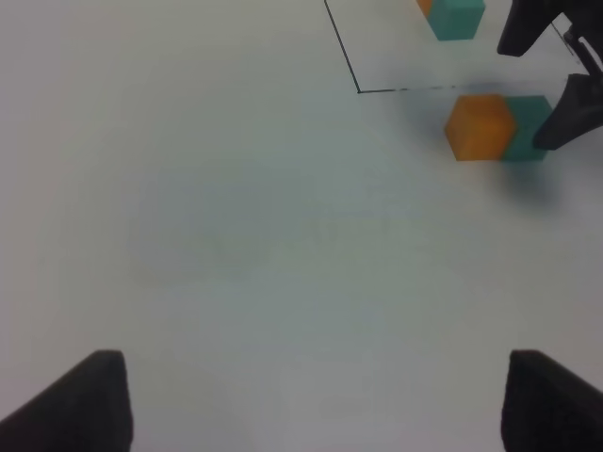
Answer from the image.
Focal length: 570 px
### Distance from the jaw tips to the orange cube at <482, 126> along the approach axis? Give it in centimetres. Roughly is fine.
About 36 centimetres.

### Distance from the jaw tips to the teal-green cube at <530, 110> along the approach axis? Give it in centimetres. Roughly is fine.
About 38 centimetres.

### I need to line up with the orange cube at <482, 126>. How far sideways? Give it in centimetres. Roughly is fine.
For the orange cube at <482, 126>: 14 centimetres right.

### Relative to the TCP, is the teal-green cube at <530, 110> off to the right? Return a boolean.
True

